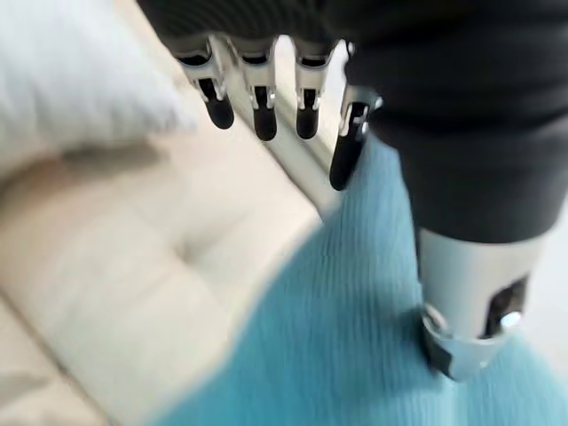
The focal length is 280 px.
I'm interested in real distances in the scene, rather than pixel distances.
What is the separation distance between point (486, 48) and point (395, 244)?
61 millimetres

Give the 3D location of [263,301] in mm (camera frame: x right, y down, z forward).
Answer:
(-9, 25, 98)

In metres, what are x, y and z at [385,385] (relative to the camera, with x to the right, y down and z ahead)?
(0.026, 0.043, 0.077)

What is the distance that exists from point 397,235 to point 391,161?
0.092 feet

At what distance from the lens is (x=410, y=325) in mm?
82

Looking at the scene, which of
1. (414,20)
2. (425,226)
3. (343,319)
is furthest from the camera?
(343,319)

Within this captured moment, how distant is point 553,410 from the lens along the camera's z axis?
0.260 ft

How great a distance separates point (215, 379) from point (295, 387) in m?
0.03

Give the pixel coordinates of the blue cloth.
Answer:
(336, 355)

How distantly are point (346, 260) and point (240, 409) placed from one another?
2.21 inches

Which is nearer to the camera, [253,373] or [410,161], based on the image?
[410,161]

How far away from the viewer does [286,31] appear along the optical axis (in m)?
0.07

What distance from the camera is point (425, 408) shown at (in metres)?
0.07

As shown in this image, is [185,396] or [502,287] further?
[185,396]

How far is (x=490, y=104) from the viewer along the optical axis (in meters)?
0.04

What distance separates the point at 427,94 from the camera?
46 mm

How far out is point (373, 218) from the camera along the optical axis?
0.310 ft

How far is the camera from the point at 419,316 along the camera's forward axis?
0.08 metres
